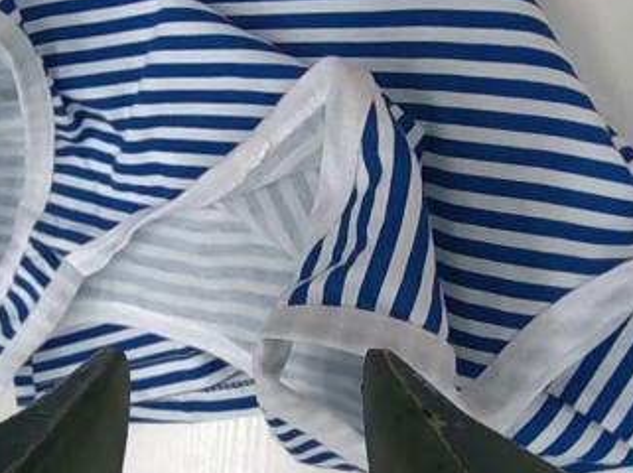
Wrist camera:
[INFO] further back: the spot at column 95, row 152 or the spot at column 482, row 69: The spot at column 95, row 152.
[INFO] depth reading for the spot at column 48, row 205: 13.0 in.
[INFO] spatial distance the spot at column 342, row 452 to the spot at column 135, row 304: 5.3 in.
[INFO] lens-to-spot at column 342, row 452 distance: 9.1 in.
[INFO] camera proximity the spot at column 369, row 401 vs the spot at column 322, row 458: The spot at column 369, row 401.
